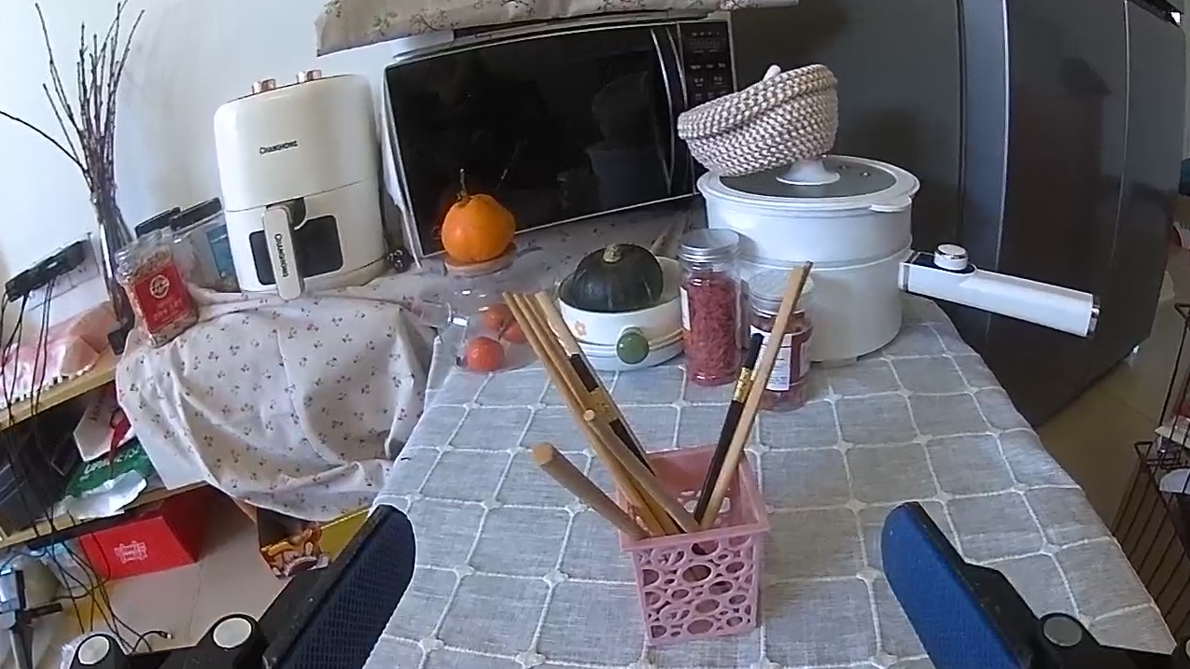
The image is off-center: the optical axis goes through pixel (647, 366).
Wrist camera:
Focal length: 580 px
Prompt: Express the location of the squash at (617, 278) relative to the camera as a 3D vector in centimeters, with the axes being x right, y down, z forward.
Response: -3.5, -7.8, 60.6

